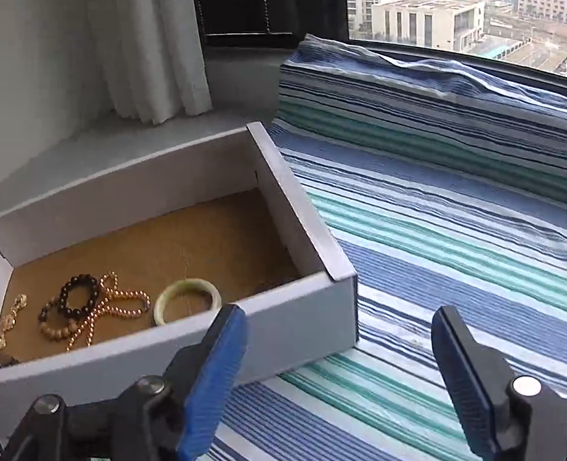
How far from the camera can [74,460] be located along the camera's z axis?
65 millimetres

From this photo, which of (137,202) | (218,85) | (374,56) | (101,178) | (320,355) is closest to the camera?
(320,355)

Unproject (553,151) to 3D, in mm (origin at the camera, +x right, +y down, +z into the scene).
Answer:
(365, -106, 412)

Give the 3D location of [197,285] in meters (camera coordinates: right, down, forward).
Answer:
(-0.097, 0.061, 0.410)

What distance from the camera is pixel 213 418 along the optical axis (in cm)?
8.7

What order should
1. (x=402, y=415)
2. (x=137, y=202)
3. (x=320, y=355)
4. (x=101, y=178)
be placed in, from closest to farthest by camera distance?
(x=402, y=415) → (x=320, y=355) → (x=101, y=178) → (x=137, y=202)

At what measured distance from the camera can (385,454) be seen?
0.827 ft

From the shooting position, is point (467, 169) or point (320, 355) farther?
point (467, 169)

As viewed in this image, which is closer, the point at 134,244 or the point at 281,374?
the point at 281,374

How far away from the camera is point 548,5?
1.420ft

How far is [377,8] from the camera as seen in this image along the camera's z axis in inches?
25.04

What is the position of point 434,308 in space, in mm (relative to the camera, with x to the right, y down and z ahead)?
(147, 79, 348)

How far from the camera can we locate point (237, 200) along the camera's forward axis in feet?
1.755

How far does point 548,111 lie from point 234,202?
459 millimetres

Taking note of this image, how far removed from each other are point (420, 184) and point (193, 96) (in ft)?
1.803

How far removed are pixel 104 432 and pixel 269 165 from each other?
35.7cm

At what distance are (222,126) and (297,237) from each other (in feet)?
1.555

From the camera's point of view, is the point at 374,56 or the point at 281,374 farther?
the point at 374,56

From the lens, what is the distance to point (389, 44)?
0.633m

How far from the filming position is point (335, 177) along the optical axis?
548 mm

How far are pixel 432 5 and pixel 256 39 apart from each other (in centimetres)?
42.5

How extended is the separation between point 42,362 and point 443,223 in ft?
1.489

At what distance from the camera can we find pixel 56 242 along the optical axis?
50.2 centimetres
